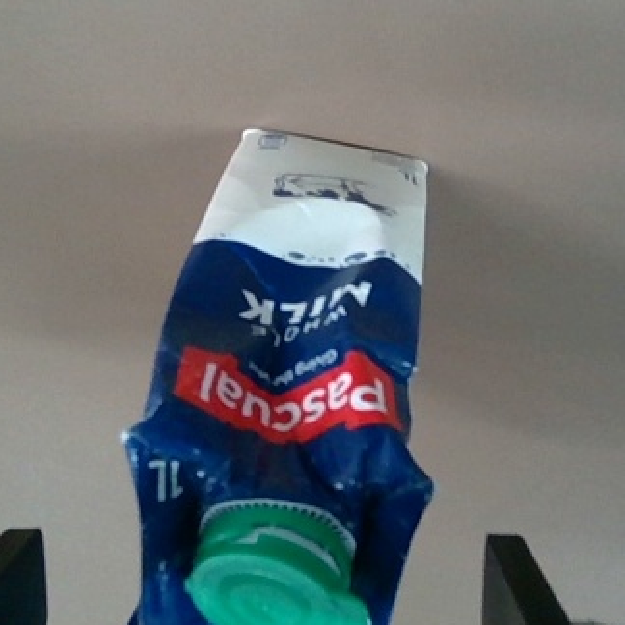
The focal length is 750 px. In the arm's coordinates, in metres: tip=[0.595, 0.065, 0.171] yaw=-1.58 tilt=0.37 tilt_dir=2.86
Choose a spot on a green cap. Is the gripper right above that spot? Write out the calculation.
Green cap: pixel (271, 575)
Where the gripper would land: (272, 552)
Error right in the picture ≈ 0.003 m
Error up in the picture ≈ 0.014 m (as if seen from straight overhead; perspective puts the point's pixel below the landing spot)
Picture right, in the arm's axes = (cos(yaw), sin(yaw)) = (cos(-1.58), sin(-1.58)) = (-0.009, -1.000)
Picture up, in the arm's axes = (-sin(yaw), cos(yaw)) = (1.000, -0.009)
Move = error right · picture right + error up · picture up = 0.003 · (-0.009, -1.000) + 0.014 · (1.000, -0.009) = (0.014, -0.003) m
Goal = tip + move = (0.595, 0.065) + (0.014, -0.003) = (0.609, 0.062) m
Distance to move = √(0.014² + (-0.003)²) = 0.014 m
Lined up (within 0.02 m)? 0.014 < 0.02, so yes
